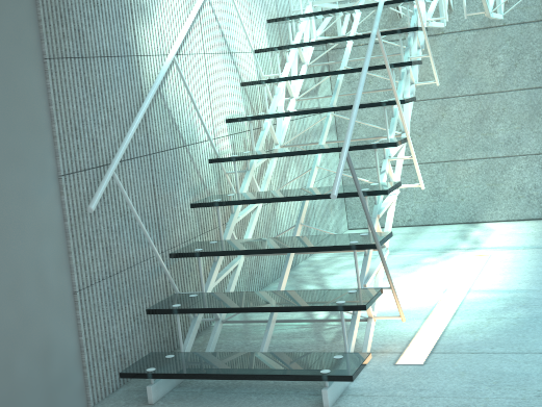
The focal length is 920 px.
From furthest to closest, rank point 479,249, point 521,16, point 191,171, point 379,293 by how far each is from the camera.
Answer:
point 521,16, point 479,249, point 191,171, point 379,293

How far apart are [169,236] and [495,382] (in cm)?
146

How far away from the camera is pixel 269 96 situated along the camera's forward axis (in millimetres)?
4795

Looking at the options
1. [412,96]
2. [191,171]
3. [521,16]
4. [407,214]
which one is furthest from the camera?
[407,214]

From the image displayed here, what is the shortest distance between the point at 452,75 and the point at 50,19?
333 cm

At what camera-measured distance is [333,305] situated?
10.4 feet

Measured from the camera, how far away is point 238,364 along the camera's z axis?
316cm

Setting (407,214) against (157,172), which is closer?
(157,172)

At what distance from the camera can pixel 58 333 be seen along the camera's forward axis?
10.2 ft

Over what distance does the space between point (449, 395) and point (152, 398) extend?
0.99 m

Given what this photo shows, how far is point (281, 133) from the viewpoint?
455 centimetres

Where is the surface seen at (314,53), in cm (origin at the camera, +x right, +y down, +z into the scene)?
(28, -96, 586)

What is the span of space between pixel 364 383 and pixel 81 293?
1010mm

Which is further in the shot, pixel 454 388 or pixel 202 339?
pixel 202 339

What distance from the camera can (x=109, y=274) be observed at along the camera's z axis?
3.40 metres

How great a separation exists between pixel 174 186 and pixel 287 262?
629 millimetres

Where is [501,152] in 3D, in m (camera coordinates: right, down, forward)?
(1.43, -0.32, 5.82)

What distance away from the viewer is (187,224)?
402 centimetres

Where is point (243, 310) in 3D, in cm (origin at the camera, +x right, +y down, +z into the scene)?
(-10, 37, 328)

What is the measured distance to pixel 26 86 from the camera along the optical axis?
2988 mm

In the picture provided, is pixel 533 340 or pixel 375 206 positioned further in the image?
pixel 375 206

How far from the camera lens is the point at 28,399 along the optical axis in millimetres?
2927

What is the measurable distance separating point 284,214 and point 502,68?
68.2 inches
